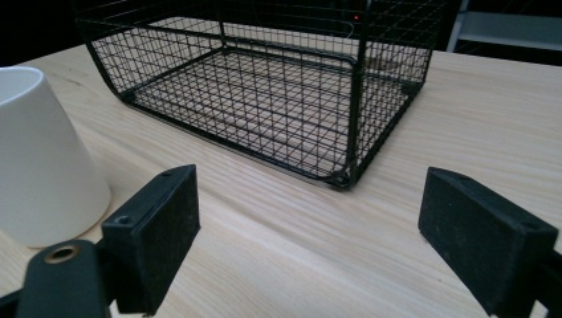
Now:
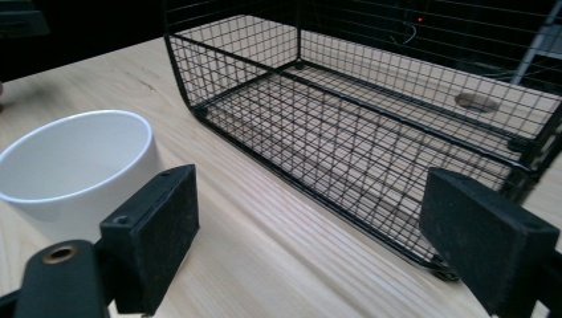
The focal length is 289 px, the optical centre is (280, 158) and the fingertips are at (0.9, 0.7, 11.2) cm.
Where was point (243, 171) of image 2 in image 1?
[167, 138]
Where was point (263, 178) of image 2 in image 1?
[185, 140]
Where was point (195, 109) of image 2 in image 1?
[122, 95]
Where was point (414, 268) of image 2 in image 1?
[314, 186]
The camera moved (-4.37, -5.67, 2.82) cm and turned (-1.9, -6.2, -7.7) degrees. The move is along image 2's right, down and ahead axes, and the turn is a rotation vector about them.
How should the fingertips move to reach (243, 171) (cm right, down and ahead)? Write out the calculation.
Match in image 1: (167, 138)
Lens distortion: small
Corrected for the turn = (167, 138) rotated by (1.9, 6.2, 7.7) degrees = (205, 117)
Disparity in y = 117 - 171 = -54 px
Pixels from centre = 117 - 158 = -41 px
Depth = (focal length × move down - pixels from centre × move ahead) / disparity = (289 × (-5.67) - (-41) × 2.82) / (-54) = (-1638.63 - (-115.62)) / (-54) = -1523.01 / (-54) = 28.2 cm
Right of the camera = (x - centre x) × depth / focal length = (243 - 280) × 28.2 / 289 = -3.6 cm
Down from the camera = (y - centre y) × depth / focal length = (171 - 158) × 28.2 / 289 = 1.3 cm
Offset = (right, down, depth) - fingertips = (-3.6, 1.3, 28.2) - (0.9, 0.7, 11.2) = (-4.5, 0.6, 17.0) cm
Would closing now pinch that exact spot? no
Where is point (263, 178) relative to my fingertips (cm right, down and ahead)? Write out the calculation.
Match in image 1: (185, 140)
Lens distortion: small
Corrected for the turn = (185, 140) rotated by (1.9, 6.2, 7.7) degrees = (222, 121)
Disparity in y = 121 - 178 = -57 px
Pixels from centre = 121 - 158 = -37 px
Depth = (focal length × move down - pixels from centre × move ahead) / disparity = (289 × (-5.67) - (-37) × 2.82) / (-57) = (-1638.63 - (-104.34)) / (-57) = -1534.29 / (-57) = 26.9 cm
Right of the camera = (x - centre x) × depth / focal length = (263 - 280) × 26.9 / 289 = -1.6 cm
Down from the camera = (y - centre y) × depth / focal length = (178 - 158) × 26.9 / 289 = 1.9 cm
Offset = (right, down, depth) - fingertips = (-1.6, 1.9, 26.9) - (0.9, 0.7, 11.2) = (-2.5, 1.2, 15.7) cm
Would closing now pinch that exact spot? no
